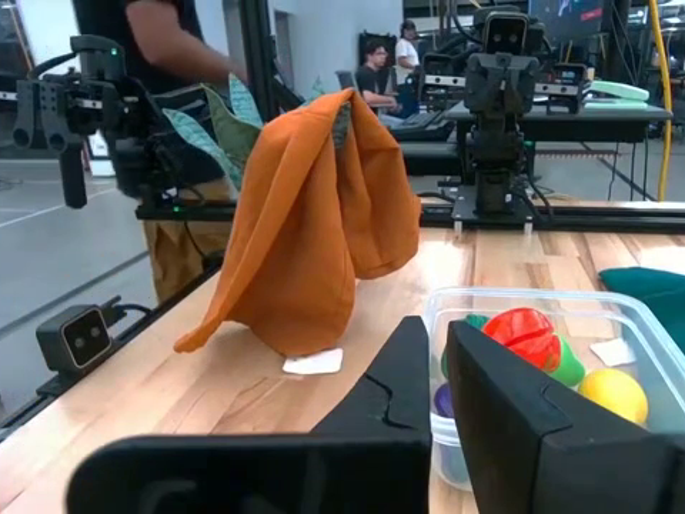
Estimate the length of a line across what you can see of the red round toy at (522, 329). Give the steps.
Physical span ≈ 4.6 cm
Opposite edges: (500, 314), (560, 354)
Apparent span = √((560 - 500)² + (354 - 314)²) = 72 px
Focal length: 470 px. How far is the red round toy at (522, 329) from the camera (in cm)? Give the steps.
Depth = focal length · physical span / apparent span = 470 · 4.6 / 72 = 30.0 cm
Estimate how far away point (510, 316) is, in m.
0.321
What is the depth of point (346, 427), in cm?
6.0
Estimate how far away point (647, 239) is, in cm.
67.2
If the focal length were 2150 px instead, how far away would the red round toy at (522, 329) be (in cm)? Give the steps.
Depth = focal length · physical span / apparent span = 2150 · 4.6 / 72 = 137.4 cm
